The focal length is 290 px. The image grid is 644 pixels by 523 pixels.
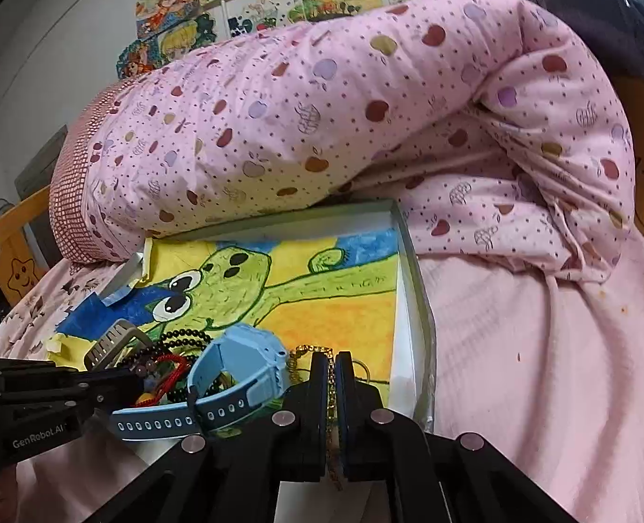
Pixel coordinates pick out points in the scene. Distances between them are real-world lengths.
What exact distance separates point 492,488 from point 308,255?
0.27 metres

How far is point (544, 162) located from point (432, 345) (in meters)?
0.18

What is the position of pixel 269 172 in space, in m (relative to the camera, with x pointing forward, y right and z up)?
(0.245, -0.047, 0.079)

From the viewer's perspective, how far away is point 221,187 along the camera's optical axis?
10.32 inches

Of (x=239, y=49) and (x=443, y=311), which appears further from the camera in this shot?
(x=239, y=49)

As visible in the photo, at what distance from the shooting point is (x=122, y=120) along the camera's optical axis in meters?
0.33

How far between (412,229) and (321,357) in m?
0.20

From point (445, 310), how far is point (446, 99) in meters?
0.17

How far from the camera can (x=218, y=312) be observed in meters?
0.26

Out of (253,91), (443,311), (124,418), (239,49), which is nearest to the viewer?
(124,418)

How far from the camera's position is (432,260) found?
0.824 feet

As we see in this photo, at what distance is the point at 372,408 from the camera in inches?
3.26

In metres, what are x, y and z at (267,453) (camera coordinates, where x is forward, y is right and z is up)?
(0.060, -0.014, -0.048)

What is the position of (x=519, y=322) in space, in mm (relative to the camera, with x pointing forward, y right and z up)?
(166, 140, -40)

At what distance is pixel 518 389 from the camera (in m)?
0.13

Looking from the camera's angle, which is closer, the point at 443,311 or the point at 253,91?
the point at 443,311

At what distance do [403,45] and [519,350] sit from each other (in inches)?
8.95

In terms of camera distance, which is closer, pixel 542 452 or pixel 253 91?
pixel 542 452

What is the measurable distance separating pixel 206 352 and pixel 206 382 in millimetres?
18

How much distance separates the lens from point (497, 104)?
0.597 ft

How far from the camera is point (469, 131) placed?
241 millimetres

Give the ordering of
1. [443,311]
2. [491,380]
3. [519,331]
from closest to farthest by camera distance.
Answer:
[491,380] → [519,331] → [443,311]

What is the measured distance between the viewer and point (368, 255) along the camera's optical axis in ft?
0.91
